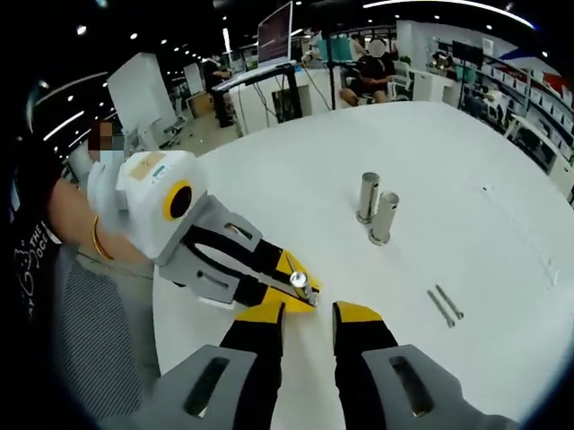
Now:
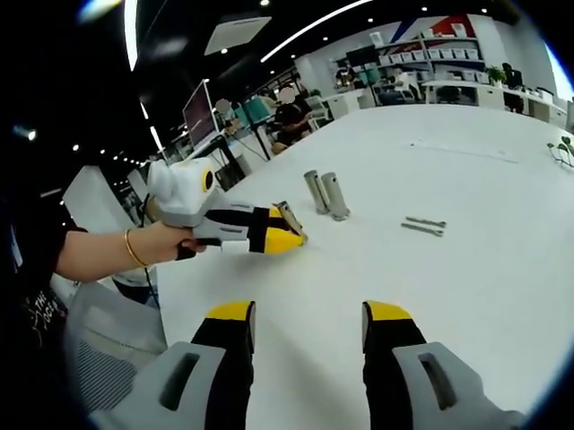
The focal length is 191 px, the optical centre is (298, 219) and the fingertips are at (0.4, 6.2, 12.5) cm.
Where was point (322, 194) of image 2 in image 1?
[372, 204]
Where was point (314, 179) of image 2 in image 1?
[372, 186]
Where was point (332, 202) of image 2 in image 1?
[378, 217]
